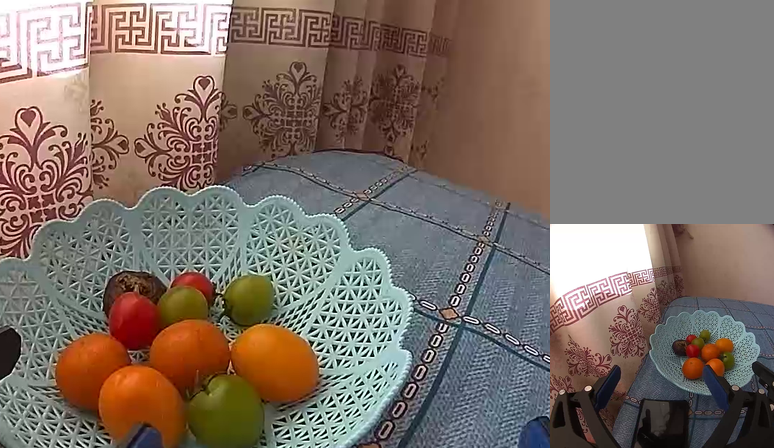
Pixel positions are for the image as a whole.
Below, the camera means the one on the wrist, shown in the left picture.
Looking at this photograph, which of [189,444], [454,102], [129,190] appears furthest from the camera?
[454,102]

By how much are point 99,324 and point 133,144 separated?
23.6cm

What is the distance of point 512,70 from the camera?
0.933 m

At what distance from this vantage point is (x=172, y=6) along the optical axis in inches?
14.25

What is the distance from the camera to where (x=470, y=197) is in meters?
0.492

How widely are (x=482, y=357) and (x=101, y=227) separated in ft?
0.828

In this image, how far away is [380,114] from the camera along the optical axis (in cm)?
78.6

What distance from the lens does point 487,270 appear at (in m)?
0.325

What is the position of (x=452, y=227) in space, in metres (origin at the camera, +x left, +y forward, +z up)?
(-0.162, 0.386, 0.000)

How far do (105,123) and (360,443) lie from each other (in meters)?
0.380

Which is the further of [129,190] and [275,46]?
[275,46]

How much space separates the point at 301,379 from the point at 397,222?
22.2cm

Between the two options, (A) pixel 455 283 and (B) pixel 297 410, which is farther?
(A) pixel 455 283

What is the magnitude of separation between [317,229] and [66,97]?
19.8 cm

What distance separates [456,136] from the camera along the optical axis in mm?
1074

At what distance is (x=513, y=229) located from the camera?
1.368 feet

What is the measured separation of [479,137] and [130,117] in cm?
90.9

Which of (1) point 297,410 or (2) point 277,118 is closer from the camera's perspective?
(1) point 297,410

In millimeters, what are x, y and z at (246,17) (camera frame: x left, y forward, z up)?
(44, 527, 264)

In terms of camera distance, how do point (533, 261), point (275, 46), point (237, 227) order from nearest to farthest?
point (237, 227)
point (533, 261)
point (275, 46)

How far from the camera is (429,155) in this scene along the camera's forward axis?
1.132m

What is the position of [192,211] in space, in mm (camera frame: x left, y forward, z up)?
(55, 293, 9)

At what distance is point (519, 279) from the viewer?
31.9 cm
